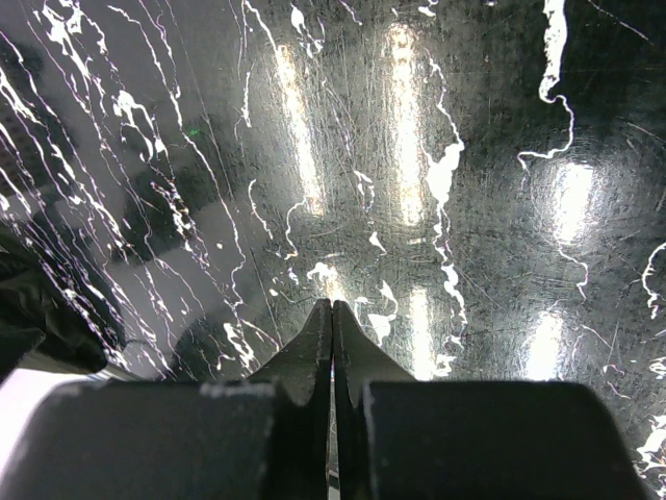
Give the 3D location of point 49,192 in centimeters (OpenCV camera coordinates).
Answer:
(-26.1, -5.6, 36.6)

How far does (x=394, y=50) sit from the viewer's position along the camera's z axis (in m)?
0.149

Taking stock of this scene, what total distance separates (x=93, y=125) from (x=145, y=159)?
46 mm

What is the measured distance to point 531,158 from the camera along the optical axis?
5.83 inches

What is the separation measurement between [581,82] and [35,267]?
608 millimetres

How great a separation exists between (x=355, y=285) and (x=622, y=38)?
162mm

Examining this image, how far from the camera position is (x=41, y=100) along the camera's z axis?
284 mm

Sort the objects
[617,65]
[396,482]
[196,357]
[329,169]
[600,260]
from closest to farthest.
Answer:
[396,482] < [617,65] < [600,260] < [329,169] < [196,357]

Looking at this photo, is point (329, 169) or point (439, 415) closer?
point (439, 415)

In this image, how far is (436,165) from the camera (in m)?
0.168

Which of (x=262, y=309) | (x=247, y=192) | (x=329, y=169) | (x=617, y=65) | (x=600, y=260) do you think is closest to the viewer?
(x=617, y=65)

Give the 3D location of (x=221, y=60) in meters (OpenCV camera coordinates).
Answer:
(-0.054, -0.091, 0.189)

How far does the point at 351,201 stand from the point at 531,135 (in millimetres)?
86

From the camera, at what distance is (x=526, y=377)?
214 millimetres

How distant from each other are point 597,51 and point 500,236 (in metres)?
0.075

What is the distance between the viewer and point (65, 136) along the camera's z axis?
297mm

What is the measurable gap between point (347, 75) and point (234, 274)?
17.4 cm

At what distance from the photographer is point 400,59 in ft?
0.493

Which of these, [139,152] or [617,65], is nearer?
[617,65]

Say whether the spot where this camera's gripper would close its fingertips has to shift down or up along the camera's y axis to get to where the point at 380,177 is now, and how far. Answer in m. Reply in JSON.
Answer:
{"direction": "up", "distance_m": 0.054}

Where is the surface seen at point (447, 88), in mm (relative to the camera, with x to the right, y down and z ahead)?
(40, -61, 148)

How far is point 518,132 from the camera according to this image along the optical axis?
14.5 centimetres

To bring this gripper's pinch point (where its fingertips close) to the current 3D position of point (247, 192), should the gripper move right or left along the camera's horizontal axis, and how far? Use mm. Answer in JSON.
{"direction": "left", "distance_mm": 50}

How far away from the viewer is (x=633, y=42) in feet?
0.380

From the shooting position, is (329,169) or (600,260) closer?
(600,260)

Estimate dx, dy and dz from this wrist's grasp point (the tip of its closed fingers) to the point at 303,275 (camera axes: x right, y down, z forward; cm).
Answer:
(-1.9, -0.6, 10.6)

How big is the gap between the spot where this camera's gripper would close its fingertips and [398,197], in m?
0.066
